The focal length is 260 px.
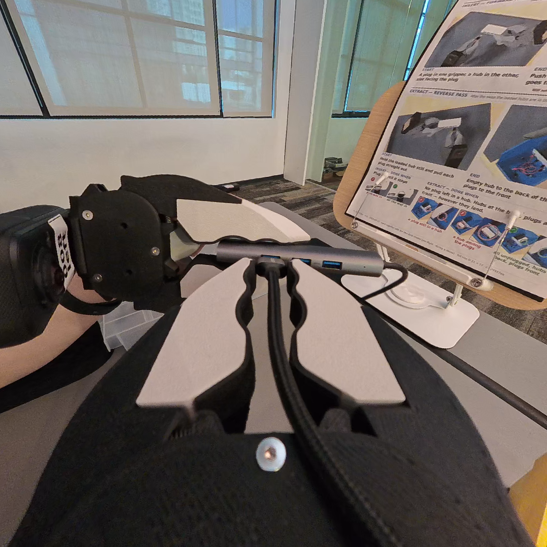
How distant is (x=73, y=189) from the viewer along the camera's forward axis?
7.510 ft

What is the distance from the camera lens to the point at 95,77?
6.929ft

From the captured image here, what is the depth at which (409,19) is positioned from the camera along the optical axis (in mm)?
3941

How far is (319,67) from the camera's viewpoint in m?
3.05

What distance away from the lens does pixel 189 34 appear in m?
2.37

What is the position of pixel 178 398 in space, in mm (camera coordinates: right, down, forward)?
(-24, 32, 64)

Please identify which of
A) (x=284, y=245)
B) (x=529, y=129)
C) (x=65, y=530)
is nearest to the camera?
(x=65, y=530)

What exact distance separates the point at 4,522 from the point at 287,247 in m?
0.35

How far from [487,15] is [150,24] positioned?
2.85 m

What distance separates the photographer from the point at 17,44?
179.4 cm

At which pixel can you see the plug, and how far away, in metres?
[268,261], 0.143 metres

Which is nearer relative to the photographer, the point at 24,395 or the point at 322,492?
the point at 322,492

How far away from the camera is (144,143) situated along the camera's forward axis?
8.091 feet

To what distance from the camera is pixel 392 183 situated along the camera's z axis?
1.337 feet

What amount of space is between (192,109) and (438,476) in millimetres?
3255

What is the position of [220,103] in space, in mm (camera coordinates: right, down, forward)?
(-579, -1837, 2805)

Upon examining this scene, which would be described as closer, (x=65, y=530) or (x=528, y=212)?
(x=65, y=530)

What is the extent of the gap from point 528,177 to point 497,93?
4.48 inches
